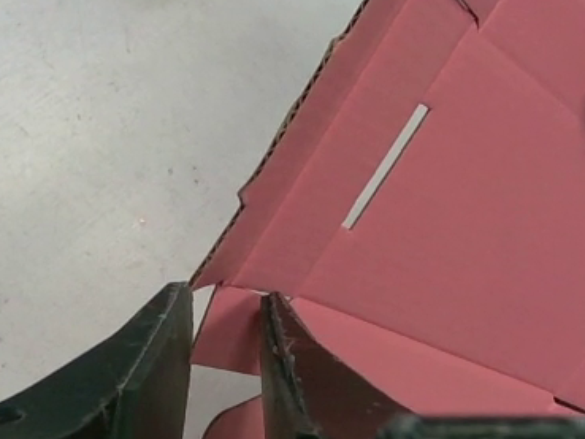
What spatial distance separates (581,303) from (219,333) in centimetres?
12.4

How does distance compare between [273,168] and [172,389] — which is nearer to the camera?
[172,389]

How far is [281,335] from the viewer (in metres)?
0.11

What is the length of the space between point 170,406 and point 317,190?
2.41 inches

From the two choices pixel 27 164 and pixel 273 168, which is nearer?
pixel 273 168

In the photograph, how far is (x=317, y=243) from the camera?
0.494 feet

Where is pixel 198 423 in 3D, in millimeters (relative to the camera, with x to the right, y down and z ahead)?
(-50, 108, 325)

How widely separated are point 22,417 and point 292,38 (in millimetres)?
475

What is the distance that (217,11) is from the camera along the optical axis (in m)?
0.48

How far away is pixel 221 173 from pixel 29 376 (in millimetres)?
178

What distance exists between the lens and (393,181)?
15.4 cm

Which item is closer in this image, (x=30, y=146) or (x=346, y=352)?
(x=346, y=352)

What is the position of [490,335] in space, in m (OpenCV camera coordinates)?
(0.059, 0.035, 0.190)

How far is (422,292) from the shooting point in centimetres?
17.1

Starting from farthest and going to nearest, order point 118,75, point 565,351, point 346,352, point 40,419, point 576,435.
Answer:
point 118,75
point 565,351
point 346,352
point 40,419
point 576,435

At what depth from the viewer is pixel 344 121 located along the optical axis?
0.14 meters

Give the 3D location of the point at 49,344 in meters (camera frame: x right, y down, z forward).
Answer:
(-0.122, 0.063, 0.303)

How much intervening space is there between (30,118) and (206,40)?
156 mm

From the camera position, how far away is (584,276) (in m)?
0.20

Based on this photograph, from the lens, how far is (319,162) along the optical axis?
0.14 m

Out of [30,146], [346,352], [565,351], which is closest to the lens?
[346,352]

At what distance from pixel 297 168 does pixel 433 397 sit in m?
0.09

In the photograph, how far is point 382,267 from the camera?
0.532 ft
